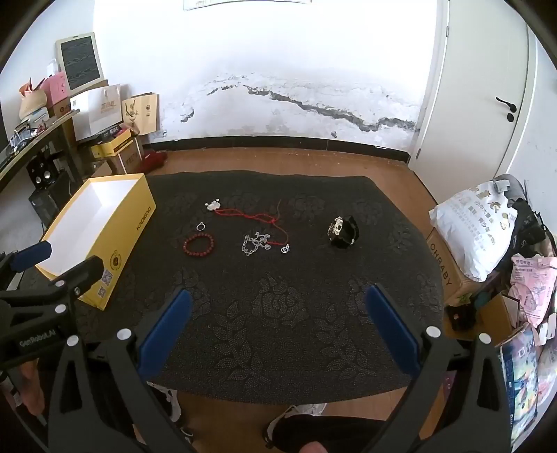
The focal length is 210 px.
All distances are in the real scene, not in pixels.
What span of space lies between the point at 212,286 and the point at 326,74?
1609 millimetres

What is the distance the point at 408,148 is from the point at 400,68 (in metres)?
0.762

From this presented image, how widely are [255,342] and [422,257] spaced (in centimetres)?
41.2

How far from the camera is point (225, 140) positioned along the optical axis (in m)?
1.645

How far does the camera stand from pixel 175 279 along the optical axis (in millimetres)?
364

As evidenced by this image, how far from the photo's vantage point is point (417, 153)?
1518 millimetres

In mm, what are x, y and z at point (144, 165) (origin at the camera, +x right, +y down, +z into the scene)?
(-1079, -503, 1406)

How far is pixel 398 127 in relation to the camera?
150.4 cm

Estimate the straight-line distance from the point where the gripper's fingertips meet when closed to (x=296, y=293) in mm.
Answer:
247

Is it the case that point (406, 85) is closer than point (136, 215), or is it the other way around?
point (136, 215)

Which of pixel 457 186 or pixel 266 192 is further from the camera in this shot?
pixel 457 186

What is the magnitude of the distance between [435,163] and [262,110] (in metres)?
1.434

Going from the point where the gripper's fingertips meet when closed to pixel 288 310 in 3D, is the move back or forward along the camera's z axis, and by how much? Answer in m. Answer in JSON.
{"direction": "forward", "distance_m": 0.211}

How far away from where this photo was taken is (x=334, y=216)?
503 millimetres

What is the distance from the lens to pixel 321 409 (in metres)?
0.307

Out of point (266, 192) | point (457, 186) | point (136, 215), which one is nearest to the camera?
point (136, 215)

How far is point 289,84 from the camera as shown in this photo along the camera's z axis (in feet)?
4.364

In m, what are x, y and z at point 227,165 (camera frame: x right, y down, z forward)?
(-0.385, -0.462, 1.498)

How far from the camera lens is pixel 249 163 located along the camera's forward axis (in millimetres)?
1518

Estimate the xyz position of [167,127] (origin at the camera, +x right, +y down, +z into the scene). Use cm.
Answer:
(-97.6, -87.8, 151.6)

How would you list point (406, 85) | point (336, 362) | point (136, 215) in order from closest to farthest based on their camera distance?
point (336, 362), point (136, 215), point (406, 85)

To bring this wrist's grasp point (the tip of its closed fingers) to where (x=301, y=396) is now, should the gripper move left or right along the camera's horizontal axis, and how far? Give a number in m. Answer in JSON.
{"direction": "right", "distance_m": 0.031}

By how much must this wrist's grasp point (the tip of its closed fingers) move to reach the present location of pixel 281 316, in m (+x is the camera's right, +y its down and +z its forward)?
(0.001, 0.109, 0.202)

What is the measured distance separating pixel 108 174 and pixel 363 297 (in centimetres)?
161.6

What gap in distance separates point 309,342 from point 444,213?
2.632 feet

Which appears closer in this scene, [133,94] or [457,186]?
[457,186]

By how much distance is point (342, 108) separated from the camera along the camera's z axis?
1.453 meters
